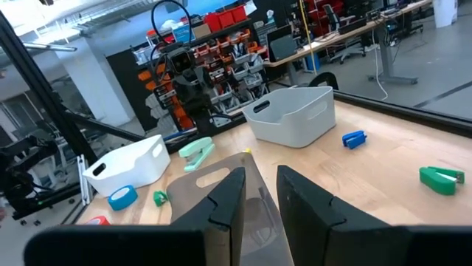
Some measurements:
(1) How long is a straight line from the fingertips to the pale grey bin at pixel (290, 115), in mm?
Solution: 362 mm.
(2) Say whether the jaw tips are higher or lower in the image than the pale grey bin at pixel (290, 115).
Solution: Lower.
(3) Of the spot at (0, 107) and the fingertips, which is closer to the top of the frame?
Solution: The spot at (0, 107).
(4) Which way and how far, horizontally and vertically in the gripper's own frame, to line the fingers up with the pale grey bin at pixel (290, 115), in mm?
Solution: 91 mm right; 71 mm down.
